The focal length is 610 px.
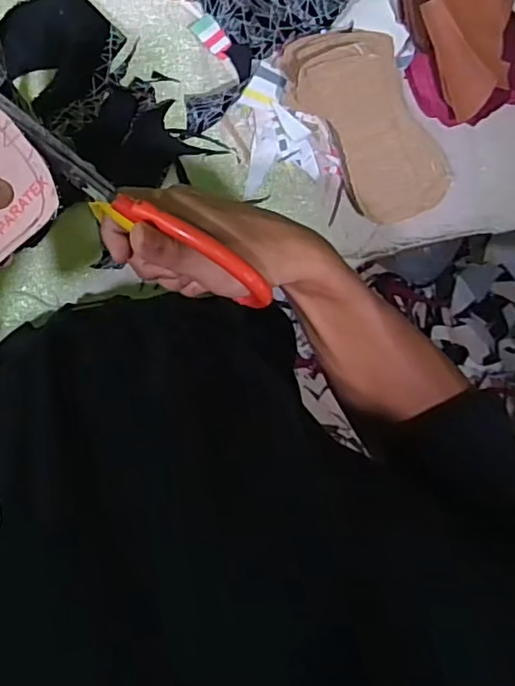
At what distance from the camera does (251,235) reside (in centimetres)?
34.8

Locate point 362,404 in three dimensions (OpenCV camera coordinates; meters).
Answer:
(0.063, 0.032, 0.433)

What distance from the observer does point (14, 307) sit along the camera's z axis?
0.551 m

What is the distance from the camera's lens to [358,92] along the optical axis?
55.0cm

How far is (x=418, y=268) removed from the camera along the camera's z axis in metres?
1.345

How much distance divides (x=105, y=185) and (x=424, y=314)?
1.221 metres

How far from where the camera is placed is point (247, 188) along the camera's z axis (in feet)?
1.934

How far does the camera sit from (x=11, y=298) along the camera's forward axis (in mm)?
548

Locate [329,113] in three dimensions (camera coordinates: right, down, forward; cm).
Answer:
(6.7, -21.6, 55.4)

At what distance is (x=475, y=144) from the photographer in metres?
0.641

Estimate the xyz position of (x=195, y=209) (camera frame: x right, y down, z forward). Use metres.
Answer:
(-0.036, -0.078, 0.342)

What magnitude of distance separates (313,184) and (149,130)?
0.563ft

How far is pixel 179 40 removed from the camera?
535 mm

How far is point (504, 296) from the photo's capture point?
1477 millimetres
